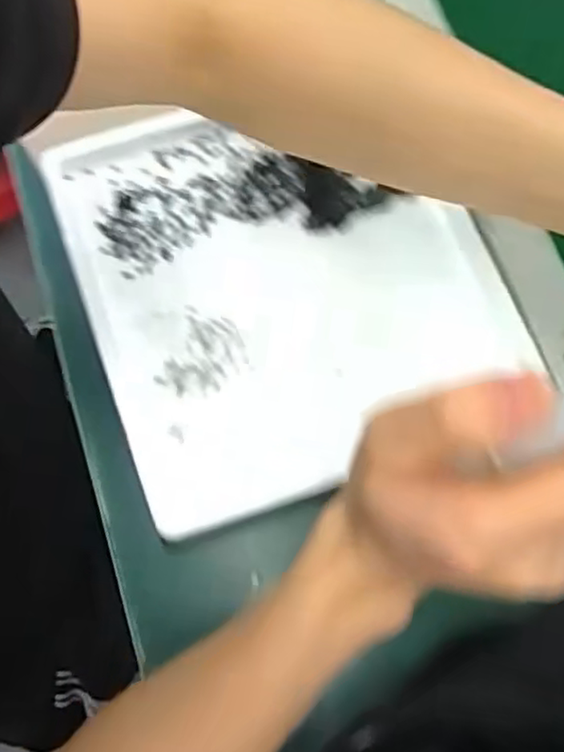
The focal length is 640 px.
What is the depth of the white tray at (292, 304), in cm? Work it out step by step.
Opposite edges: (95, 349), (475, 223)
Actual span ~ 25.4 cm
Apparent span = sqrt((475 - 95)**2 + (349 - 223)**2) = 400 px
Depth = focal length * actual span / apparent span = 640 * 25.4 / 400 = 40.6 cm
